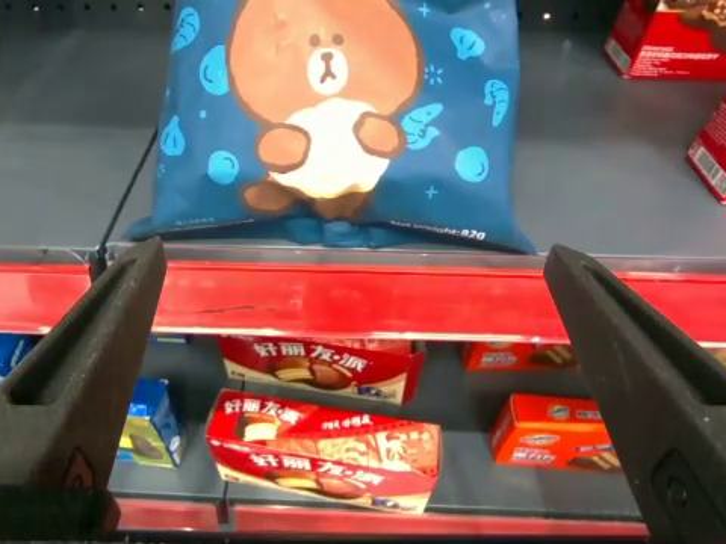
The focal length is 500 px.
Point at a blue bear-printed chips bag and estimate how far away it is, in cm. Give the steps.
Location: (338, 120)
Opposite edges: (163, 115), (513, 125)
Apparent size = √((513 - 163)² + (125 - 115)²) = 350 px
Real size ≈ 16.7 cm
Distance = focal length × real size / apparent size = 500 × 16.7 / 350 = 23.9 cm
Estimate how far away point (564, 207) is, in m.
0.29
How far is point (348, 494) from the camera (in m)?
0.55
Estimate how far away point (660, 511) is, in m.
0.08
